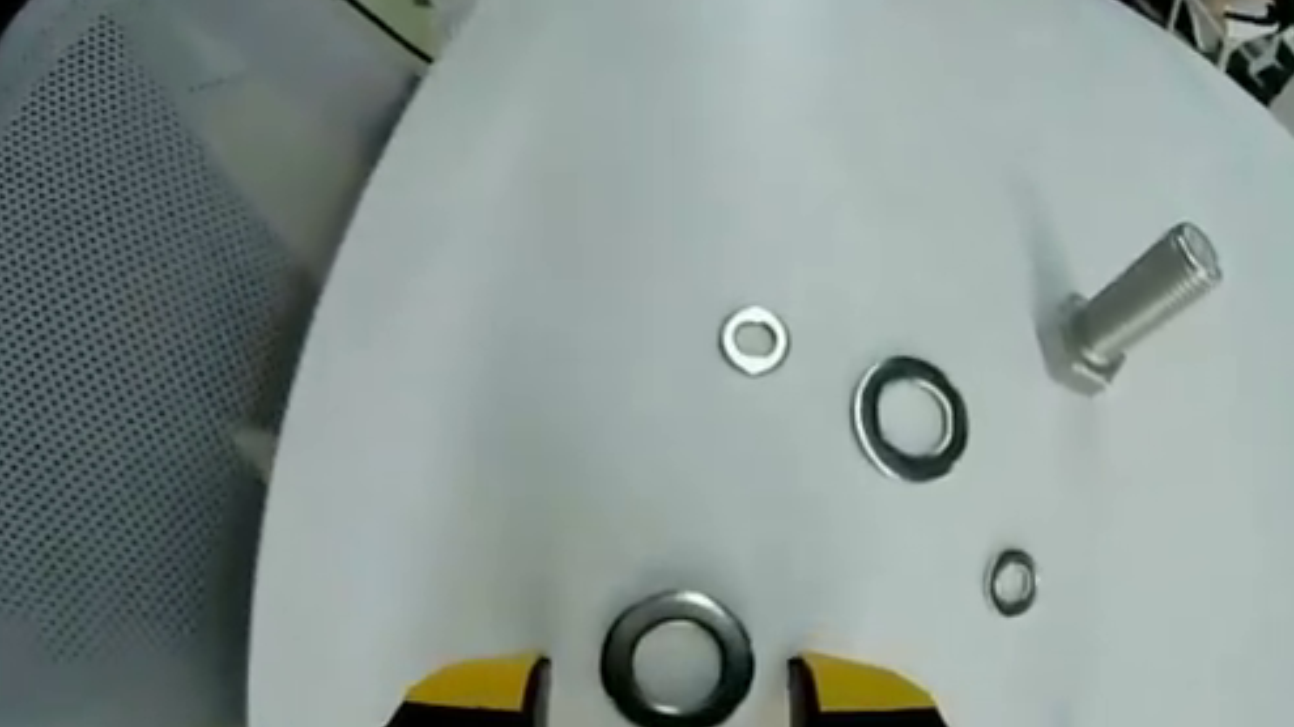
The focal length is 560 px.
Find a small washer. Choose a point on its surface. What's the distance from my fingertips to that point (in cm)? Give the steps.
Where the fingertips would meet: at (659, 676), depth ≈ 12.5 cm
Small washer: at (756, 367), depth ≈ 14.0 cm
Ahead = object depth - fingertip depth = 14.0 - 12.5 = 1.5 cm
Right of the fingertips ≈ 2.5 cm
Down from the fingertips ≈ -7.6 cm
Straight-line distance = sqrt(ahead^2 + right^2 + down^2) = sqrt(1.5^2 + 2.5^2 + (-7.6)^2) = 8.1 cm
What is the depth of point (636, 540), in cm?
12.9
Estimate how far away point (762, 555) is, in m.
0.126
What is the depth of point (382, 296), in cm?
15.3
